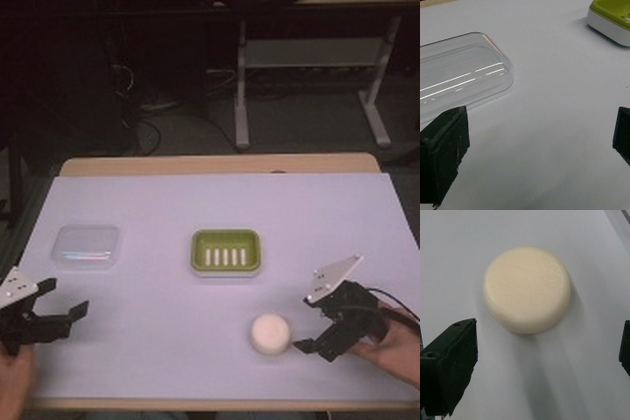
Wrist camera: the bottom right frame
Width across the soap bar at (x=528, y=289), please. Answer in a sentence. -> In reality, the soap bar at (x=528, y=289) is 63 mm wide.
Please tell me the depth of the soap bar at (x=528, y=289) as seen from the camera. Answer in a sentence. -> From where the picture was taken, the soap bar at (x=528, y=289) is about 136 mm away.
